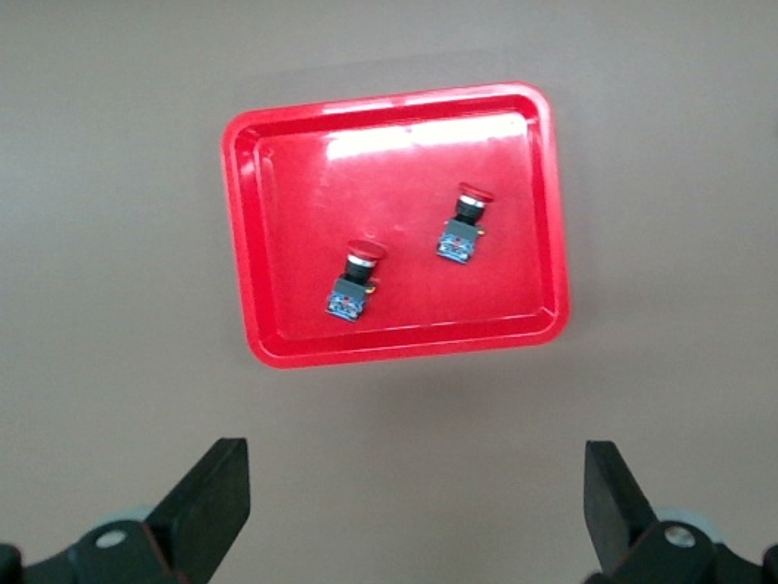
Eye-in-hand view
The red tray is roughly 332 mm across.
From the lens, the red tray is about 599 mm away.
